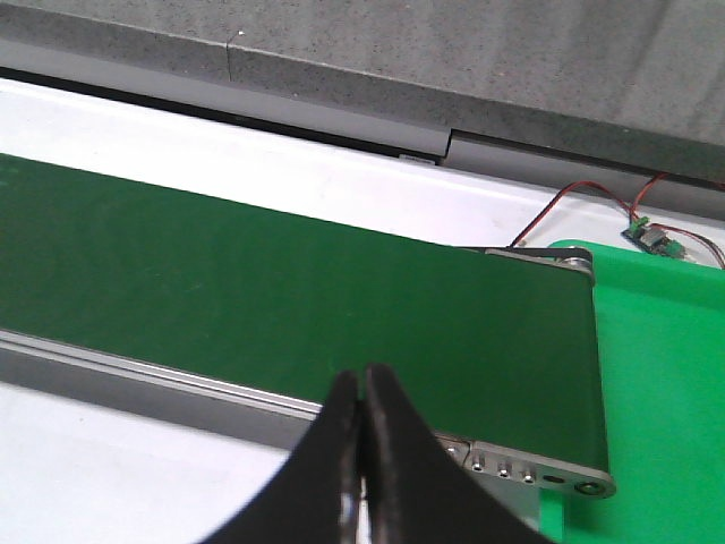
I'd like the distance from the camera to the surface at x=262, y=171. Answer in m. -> 0.551
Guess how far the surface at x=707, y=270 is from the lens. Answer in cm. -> 45.1
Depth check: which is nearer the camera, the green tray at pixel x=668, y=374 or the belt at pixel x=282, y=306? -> belt
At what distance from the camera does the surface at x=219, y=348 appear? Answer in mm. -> 331
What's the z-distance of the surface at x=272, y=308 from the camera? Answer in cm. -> 35.4
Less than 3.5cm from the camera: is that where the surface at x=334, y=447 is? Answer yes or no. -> No
